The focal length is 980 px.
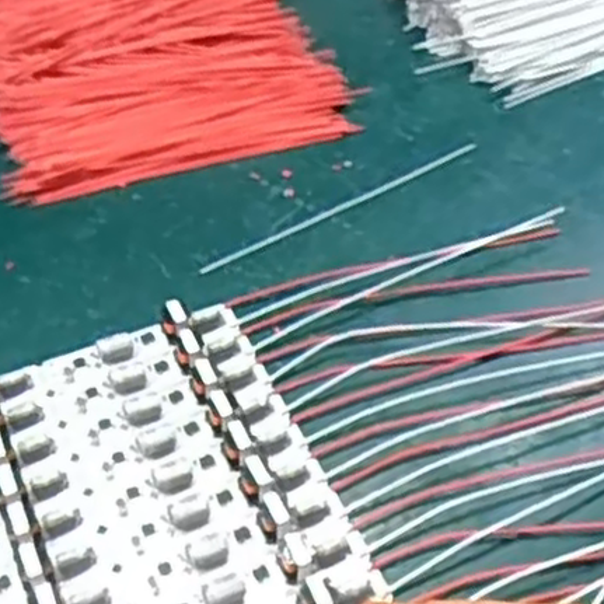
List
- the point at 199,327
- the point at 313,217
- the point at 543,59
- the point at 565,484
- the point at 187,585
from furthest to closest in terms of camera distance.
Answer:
the point at 543,59
the point at 313,217
the point at 199,327
the point at 565,484
the point at 187,585

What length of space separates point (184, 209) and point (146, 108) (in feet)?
0.183

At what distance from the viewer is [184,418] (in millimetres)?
342

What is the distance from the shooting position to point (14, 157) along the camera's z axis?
42.3cm

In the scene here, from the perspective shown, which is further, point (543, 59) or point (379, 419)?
point (543, 59)

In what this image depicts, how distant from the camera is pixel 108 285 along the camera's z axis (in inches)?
15.16

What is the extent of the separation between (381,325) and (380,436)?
0.049 m

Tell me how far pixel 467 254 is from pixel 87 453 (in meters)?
0.170

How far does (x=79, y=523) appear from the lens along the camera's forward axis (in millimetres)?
312

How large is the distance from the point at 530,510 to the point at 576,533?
1.6 cm

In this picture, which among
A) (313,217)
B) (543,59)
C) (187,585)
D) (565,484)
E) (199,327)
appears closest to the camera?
(187,585)

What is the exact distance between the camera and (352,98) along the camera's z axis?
45.8 centimetres

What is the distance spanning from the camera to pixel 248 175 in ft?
1.401

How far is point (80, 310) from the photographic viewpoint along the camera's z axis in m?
0.375

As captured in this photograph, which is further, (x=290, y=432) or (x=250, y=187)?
(x=250, y=187)

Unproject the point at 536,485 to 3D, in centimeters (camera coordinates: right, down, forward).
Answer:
(7.8, 6.2, 33.1)

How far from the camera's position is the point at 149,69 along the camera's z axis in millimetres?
448

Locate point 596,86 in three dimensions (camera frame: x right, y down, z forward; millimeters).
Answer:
(141, -103, 479)

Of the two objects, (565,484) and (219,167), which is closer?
(565,484)

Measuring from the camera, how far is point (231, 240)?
0.402m

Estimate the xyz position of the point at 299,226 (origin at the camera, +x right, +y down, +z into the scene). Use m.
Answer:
(-0.001, -0.032, 0.409)

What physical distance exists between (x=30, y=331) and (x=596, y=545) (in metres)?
0.214
